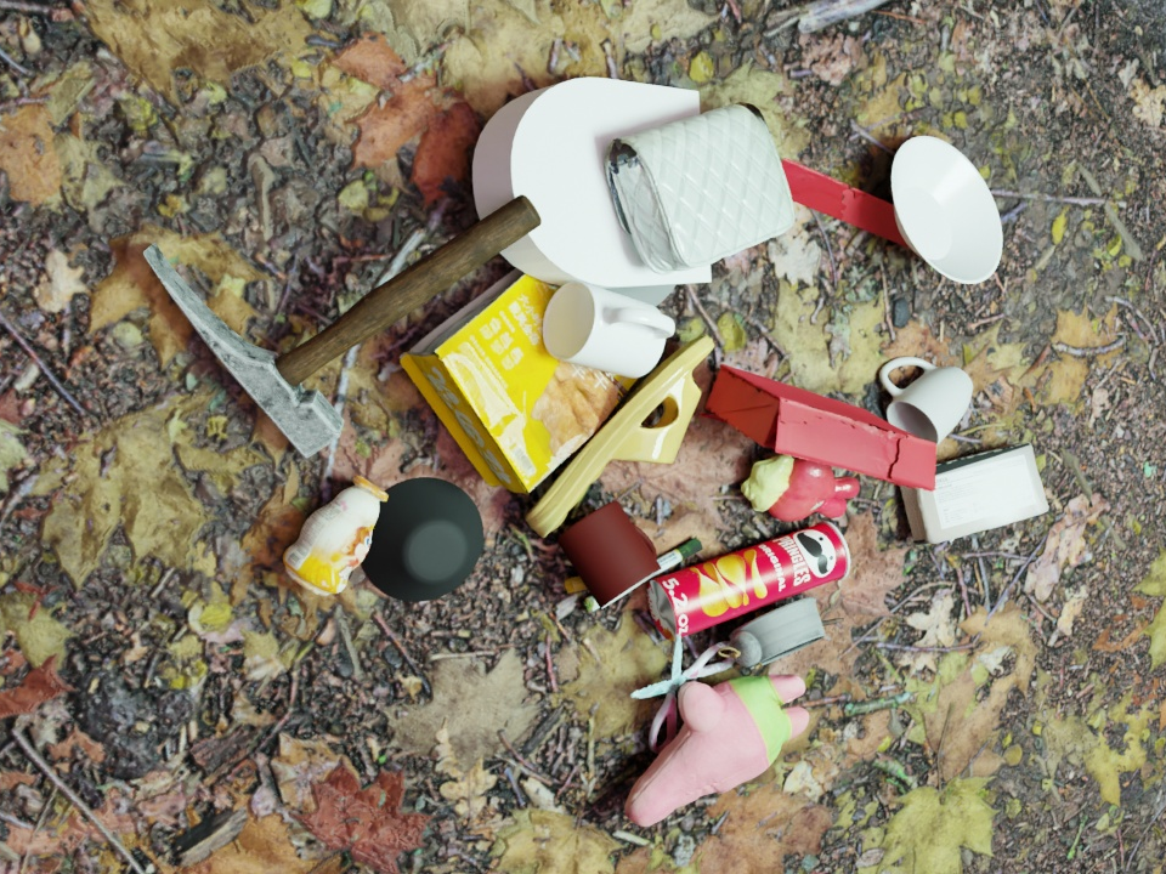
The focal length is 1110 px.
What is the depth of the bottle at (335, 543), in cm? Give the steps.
Edge pixels: (372, 482), (303, 587)
True span ≈ 11.4 cm
Span in the image = √((372 − 303)² + (587 − 482)²) = 126 px
Depth = focal length × true span ÷ span in the image = 1110 × 11.4 ÷ 126 = 100.4 cm
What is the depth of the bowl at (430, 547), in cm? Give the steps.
Edge pixels: (421, 477), (421, 601)
True span ≈ 11.8 cm
Span in the image = 601 − 477 = 124 px
Depth = focal length × true span ÷ span in the image = 1110 × 11.8 ÷ 124 = 105.6 cm
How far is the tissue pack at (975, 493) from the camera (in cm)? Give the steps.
Edge pixels: (906, 515), (1040, 477)
True span ≈ 16.9 cm
Span in the image = √((1040 − 906)² + (515 − 477)²) = 139 px
Depth = focal length × true span ÷ span in the image = 1110 × 16.9 ÷ 139 = 135.0 cm
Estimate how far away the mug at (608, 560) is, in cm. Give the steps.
Edge pixels: (587, 515), (633, 587)
True span ≈ 8.7 cm
Span in the image = √((633 − 587)² + (587 − 515)²) = 85 px
Depth = focal length × true span ÷ span in the image = 1110 × 8.7 ÷ 85 = 113.6 cm
